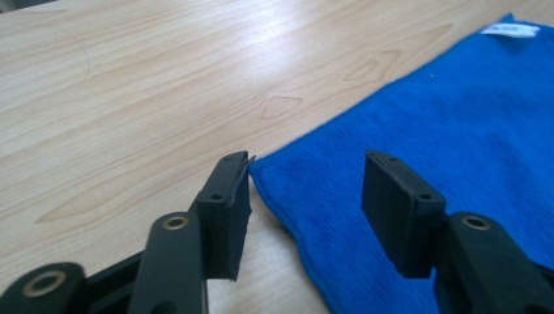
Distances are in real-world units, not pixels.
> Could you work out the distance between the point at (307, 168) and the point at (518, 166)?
around 129 millimetres
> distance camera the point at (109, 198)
around 144 millimetres
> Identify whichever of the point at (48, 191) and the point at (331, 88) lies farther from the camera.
the point at (331, 88)
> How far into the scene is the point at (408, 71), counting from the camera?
around 213 millimetres
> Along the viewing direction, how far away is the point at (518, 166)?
around 169 millimetres
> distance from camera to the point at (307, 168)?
around 156 millimetres
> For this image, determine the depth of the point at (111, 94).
around 179 millimetres
